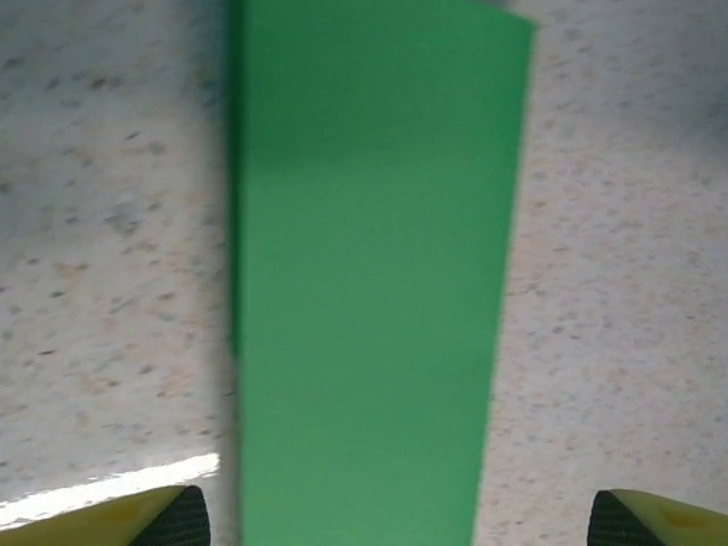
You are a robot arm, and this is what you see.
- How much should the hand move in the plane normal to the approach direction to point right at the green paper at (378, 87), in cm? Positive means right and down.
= (-0.6, -5.6)
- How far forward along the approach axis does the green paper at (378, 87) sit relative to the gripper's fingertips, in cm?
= 10.2
